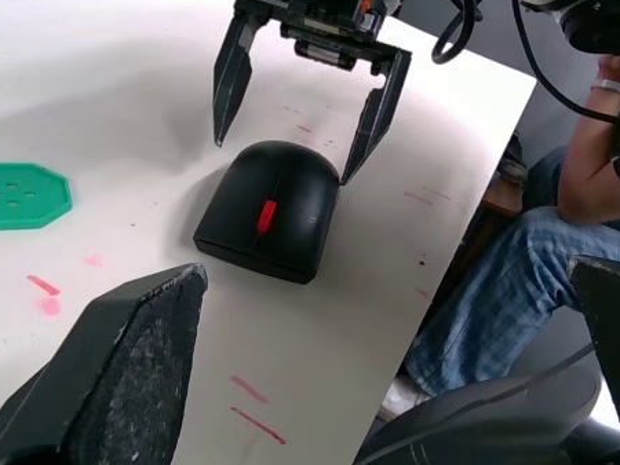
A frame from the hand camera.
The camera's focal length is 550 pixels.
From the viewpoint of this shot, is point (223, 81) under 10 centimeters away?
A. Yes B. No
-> B
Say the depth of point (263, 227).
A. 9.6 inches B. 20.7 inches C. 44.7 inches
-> A
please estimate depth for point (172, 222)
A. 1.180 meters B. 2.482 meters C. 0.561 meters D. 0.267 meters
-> D
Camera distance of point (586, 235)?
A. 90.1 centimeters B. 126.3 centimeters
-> A
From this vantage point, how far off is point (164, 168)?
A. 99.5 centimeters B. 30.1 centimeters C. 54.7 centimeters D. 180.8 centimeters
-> B
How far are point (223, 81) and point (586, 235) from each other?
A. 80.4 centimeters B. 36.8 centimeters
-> A
